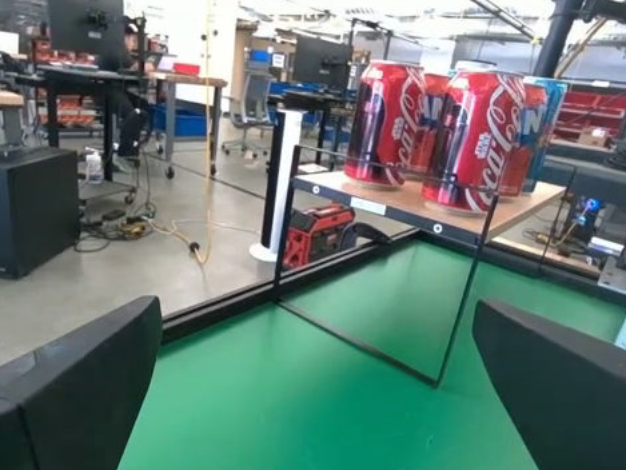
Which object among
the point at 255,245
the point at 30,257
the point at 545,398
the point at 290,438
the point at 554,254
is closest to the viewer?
the point at 545,398

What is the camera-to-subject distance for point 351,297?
20.20 inches

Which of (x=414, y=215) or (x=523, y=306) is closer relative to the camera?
(x=414, y=215)

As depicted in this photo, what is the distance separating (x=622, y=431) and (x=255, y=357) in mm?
335

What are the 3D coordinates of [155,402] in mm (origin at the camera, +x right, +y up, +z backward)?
(-117, -124, -308)

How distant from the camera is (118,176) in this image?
3.452 metres

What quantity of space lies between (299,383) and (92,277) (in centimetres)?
197.0

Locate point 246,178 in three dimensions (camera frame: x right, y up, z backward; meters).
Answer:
(-0.625, 0.523, -3.978)

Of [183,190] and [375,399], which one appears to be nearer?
[375,399]

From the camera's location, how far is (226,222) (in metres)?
3.041

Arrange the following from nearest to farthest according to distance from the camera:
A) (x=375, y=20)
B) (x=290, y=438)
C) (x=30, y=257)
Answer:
(x=290, y=438) < (x=30, y=257) < (x=375, y=20)

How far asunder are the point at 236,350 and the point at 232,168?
3.950 m

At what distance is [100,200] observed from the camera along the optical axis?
9.697 ft

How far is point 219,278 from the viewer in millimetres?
2228

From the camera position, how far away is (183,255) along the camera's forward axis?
7.913 feet

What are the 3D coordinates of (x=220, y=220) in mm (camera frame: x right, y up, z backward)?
(-658, 98, -3027)

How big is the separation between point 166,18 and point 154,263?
277.3 cm

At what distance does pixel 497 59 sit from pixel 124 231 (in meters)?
3.591

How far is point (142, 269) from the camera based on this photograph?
2175 millimetres

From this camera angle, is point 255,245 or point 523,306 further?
point 255,245

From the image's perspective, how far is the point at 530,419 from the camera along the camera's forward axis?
90mm

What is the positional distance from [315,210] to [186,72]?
75.63 inches

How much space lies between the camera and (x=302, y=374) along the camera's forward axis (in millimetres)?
367
